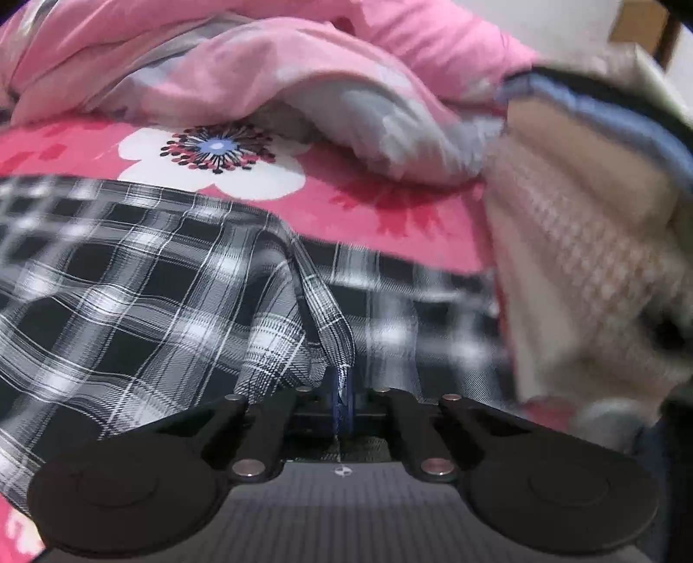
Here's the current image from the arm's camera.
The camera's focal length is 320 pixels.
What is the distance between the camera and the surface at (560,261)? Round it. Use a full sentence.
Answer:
In camera coordinates, the surface at (560,261) has a depth of 0.18m.
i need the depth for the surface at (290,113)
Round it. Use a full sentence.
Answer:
The surface at (290,113) sits 0.34m from the camera.
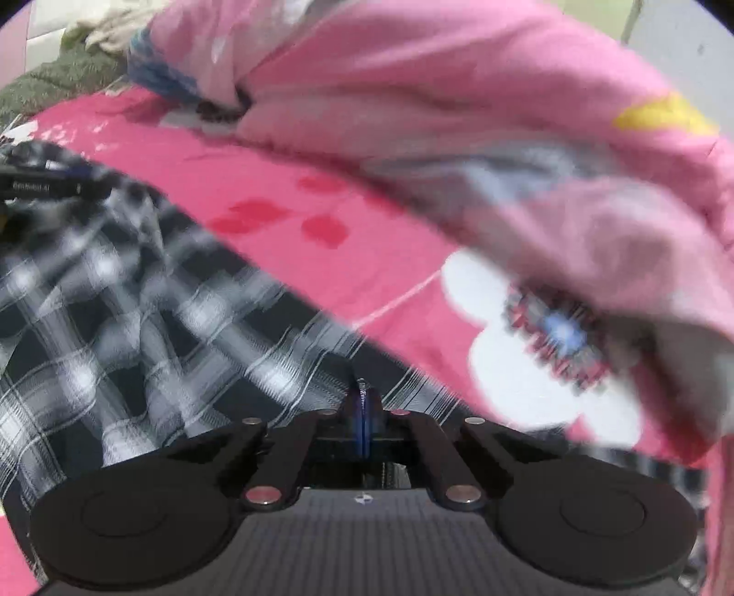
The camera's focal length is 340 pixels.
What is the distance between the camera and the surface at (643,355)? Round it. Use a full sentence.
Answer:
In camera coordinates, the surface at (643,355) has a depth of 0.28m.
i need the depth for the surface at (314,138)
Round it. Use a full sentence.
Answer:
The surface at (314,138) sits 0.35m from the camera.
